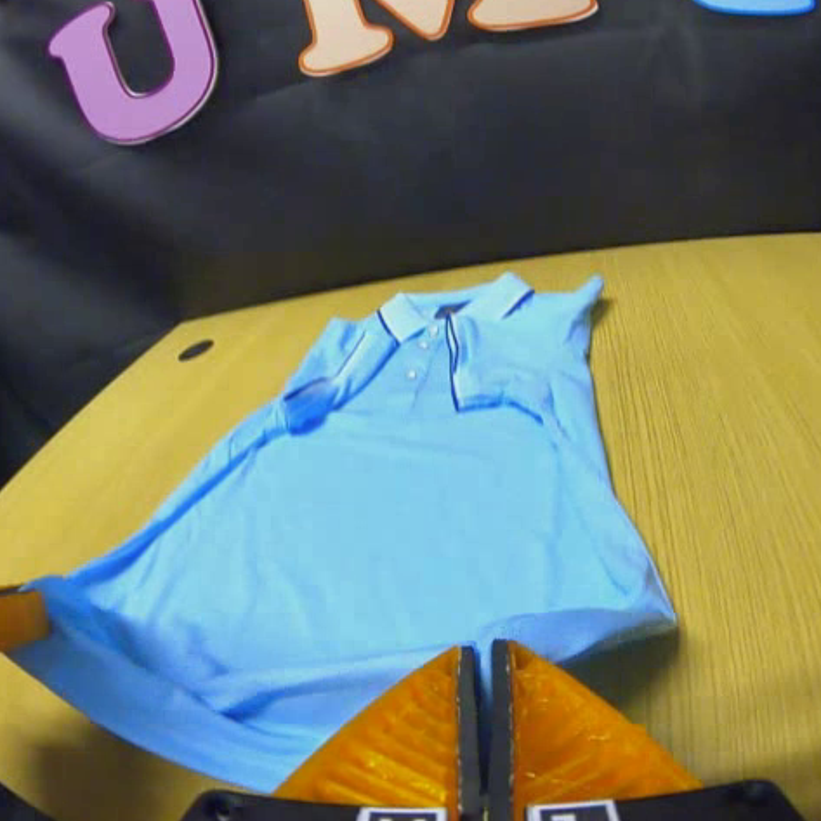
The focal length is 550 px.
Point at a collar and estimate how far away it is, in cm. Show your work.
Location: (405, 315)
Endpoints: (382, 321), (529, 289)
Apparent size = √((529 - 382)² + (321 - 289)²) = 150 px
True size ≈ 16.3 cm
Distance from the camera = focal length · true size / apparent size = 550 · 16.3 / 150 = 59.8 cm
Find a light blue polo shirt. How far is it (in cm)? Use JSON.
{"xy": [389, 528], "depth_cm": 33.3}
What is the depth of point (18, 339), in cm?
66.2
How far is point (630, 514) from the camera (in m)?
0.299
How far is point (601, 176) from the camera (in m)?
0.593
